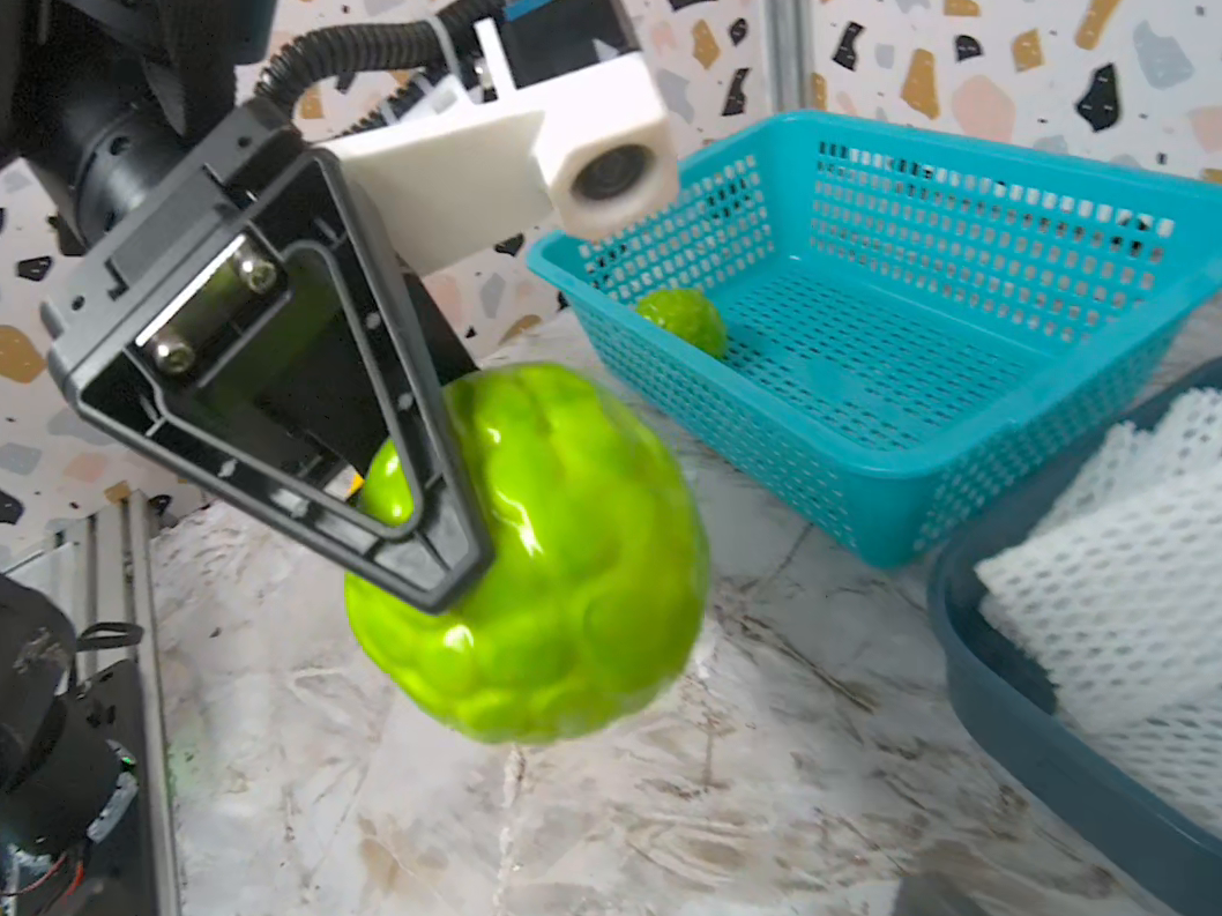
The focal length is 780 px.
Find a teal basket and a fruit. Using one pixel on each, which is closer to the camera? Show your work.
Teal basket: pixel (956, 293), depth ~ 53.4 cm
Fruit: pixel (571, 631), depth ~ 14.1 cm
Comparison: 14.1 < 53.4
Answer: fruit
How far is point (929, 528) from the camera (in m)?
0.383
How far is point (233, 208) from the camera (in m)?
0.145
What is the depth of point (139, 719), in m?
0.489
